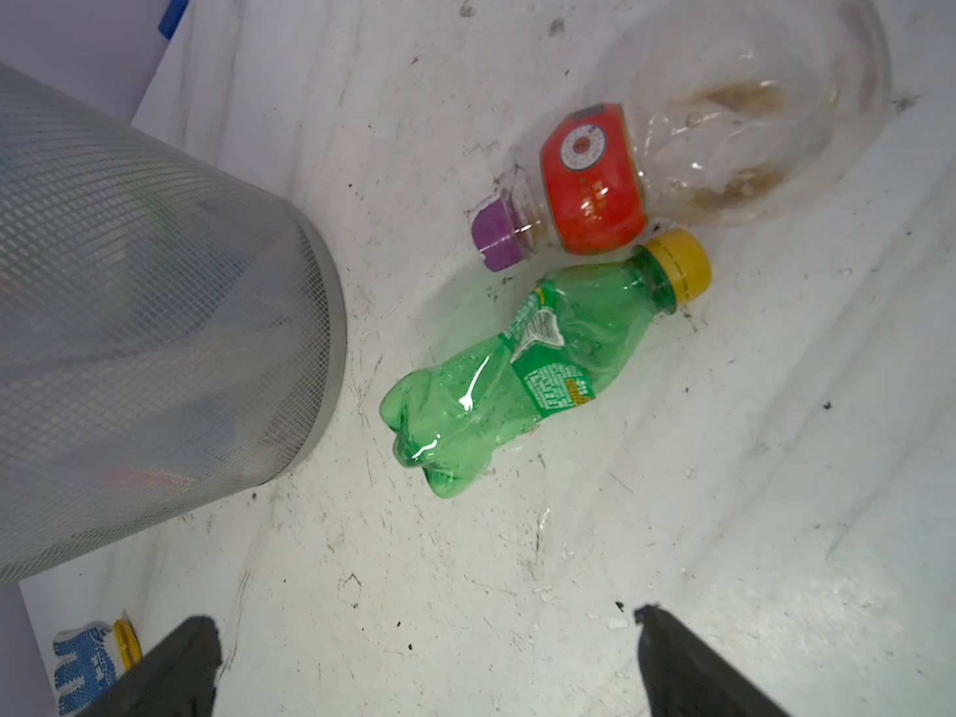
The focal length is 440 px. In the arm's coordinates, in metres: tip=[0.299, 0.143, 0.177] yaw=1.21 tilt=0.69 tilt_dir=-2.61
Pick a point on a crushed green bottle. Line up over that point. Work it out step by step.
Crushed green bottle: at (515, 369)
Going straight down, the gripper lands at: (585, 468)
Offset right in the picture ≈ -0.020 m
Offset up in the picture ≈ 0.049 m
Picture right, in the arm's axes = (cos(yaw), sin(yaw)) = (cos(1.21), sin(1.21)) = (0.353, 0.936)
Picture up, in the arm's axes = (-sin(yaw), cos(yaw)) = (-0.936, 0.353)
Move = offset right × picture right + offset up × picture up = -0.020 × (0.353, 0.936) + 0.049 × (-0.936, 0.353) = (-0.053, -0.001) m
Goal = tip + move = (0.299, 0.143) + (-0.053, -0.001) = (0.246, 0.142) m
Distance to move = √((-0.053)² + (-0.001)²) = 0.053 m
Lined up before the move (within 0.02 m)? 0.053 ≥ 0.02, so no
